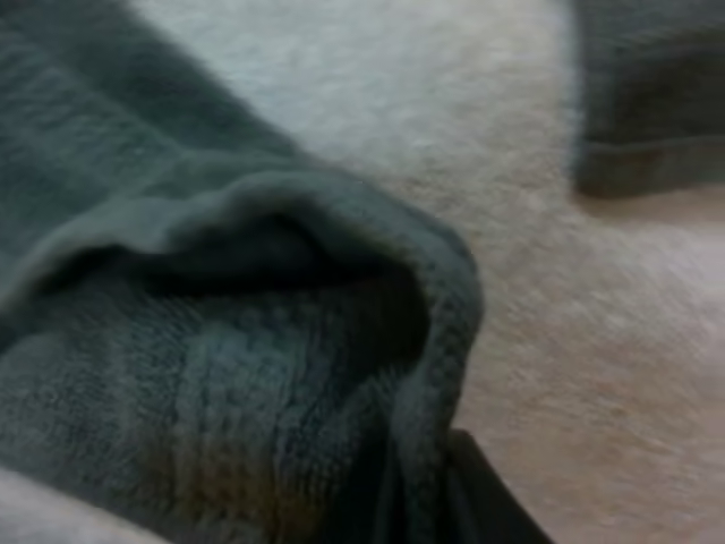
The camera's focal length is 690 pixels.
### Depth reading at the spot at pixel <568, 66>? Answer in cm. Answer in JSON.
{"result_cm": 23.1}

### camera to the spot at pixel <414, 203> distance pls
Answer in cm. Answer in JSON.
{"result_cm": 22.8}

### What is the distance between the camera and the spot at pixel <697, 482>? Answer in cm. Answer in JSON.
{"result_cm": 23.5}

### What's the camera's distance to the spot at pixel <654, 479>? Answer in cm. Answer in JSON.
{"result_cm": 23.4}

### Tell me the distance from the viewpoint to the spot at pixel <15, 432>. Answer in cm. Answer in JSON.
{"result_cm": 21.3}

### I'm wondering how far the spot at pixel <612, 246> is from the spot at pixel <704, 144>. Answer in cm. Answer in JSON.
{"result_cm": 4.4}

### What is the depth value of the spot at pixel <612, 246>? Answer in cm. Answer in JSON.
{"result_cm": 23.3}

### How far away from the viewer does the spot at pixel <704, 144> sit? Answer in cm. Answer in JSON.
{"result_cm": 22.9}

